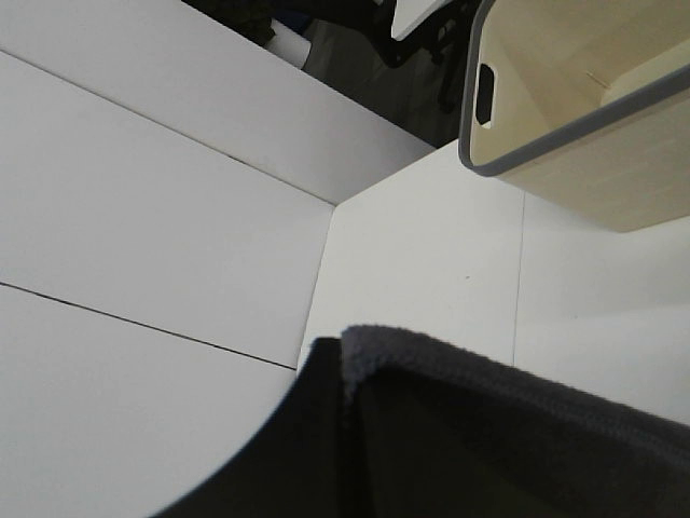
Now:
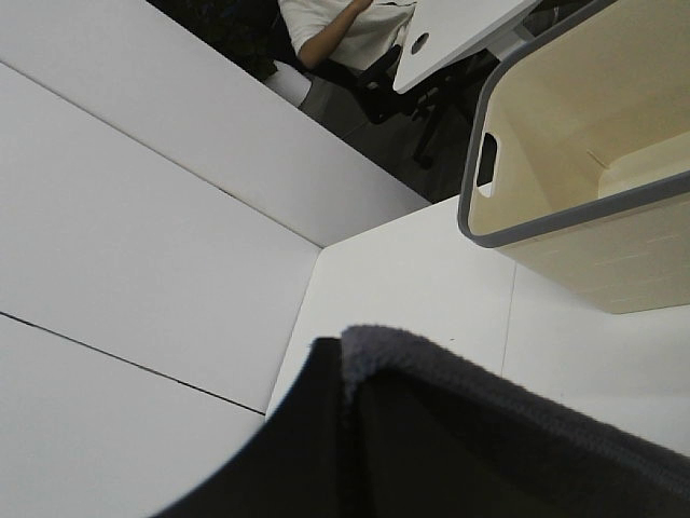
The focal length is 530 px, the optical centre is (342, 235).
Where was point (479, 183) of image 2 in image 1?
[478, 115]
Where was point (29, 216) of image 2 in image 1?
[49, 200]
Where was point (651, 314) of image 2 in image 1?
[659, 227]
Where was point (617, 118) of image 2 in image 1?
[614, 34]
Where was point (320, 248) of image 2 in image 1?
[334, 206]
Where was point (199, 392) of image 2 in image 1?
[232, 353]
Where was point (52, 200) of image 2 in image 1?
[68, 182]
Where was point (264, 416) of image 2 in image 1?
[294, 372]
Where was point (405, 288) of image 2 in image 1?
[419, 233]
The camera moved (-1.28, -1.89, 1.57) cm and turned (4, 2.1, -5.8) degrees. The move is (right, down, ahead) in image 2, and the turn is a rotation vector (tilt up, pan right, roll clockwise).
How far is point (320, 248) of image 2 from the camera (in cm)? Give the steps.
Same point in image 1: (334, 206)
Lens distortion: small
Corrected for the turn = (334, 206) rotated by (-4, -2.1, 5.8) degrees = (316, 241)
Parallax in y = 241 - 248 = -7 px, too small to triangulate
Estimated depth ≈ 136.6 cm
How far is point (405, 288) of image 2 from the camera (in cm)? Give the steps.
Same point in image 1: (419, 233)
Lens distortion: small
Corrected for the turn = (419, 233) rotated by (-4, -2.1, 5.8) degrees = (397, 277)
Parallax in y = 277 - 288 = -11 px
Pixels from centre = 277 - 235 = 42 px
Depth = (focal length × move down - pixels from centre × move ahead) / parallax = (530 × (-1.89) - 42 × 1.57) / (-11) = (-1001.7 - 65.94) / (-11) = -1067.64 / (-11) = 97.1 cm
